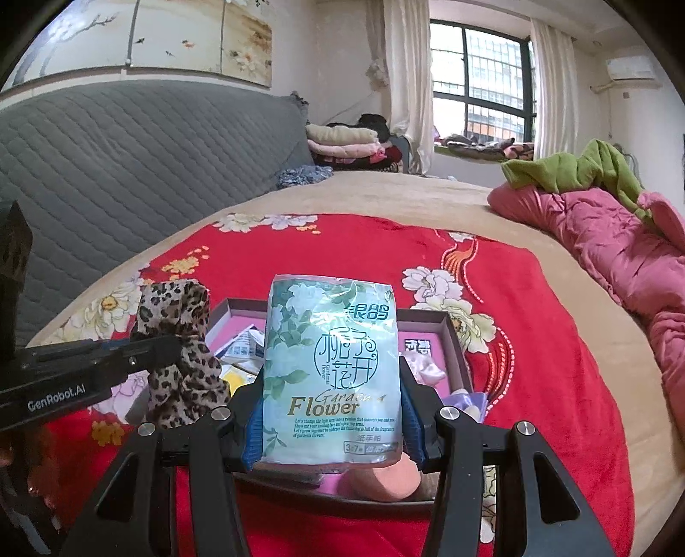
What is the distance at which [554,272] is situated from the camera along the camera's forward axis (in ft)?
1.551

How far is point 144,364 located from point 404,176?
5.433 feet

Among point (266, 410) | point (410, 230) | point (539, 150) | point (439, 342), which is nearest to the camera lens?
point (266, 410)

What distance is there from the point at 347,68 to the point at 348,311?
119.91 inches

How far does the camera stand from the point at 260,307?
1.160 ft

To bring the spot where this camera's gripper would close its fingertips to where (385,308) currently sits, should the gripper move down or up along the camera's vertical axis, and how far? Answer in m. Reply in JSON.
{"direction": "up", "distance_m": 0.030}

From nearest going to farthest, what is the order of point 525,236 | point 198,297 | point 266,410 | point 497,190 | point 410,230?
point 266,410, point 198,297, point 410,230, point 525,236, point 497,190

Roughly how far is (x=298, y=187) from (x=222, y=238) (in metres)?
0.733

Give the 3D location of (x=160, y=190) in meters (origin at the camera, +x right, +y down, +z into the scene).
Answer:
(-0.542, -0.316, 0.629)

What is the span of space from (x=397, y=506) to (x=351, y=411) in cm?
10.6

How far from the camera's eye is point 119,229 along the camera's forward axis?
50.8cm

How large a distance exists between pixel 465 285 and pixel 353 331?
37.1 cm

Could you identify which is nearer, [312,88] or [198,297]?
[198,297]

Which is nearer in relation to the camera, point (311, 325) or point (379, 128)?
point (311, 325)

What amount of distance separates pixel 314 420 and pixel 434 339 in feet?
0.839

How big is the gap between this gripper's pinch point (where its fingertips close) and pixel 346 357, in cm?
3.5

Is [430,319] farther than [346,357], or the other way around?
[430,319]

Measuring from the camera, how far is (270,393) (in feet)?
0.293

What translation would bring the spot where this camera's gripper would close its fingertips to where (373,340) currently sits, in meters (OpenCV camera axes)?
(0.013, -0.018, -0.027)

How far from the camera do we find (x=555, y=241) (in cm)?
65.7

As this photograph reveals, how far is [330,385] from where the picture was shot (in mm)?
91

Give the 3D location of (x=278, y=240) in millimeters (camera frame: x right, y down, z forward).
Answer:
(-132, -120, 572)

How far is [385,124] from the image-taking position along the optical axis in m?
2.184

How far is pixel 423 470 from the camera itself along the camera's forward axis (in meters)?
0.064

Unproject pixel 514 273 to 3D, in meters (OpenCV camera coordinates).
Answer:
(0.348, -0.041, 0.435)

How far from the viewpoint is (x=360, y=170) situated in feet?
5.581

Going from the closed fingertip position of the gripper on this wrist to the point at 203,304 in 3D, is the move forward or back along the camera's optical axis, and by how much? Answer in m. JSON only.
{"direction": "forward", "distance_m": 0.035}
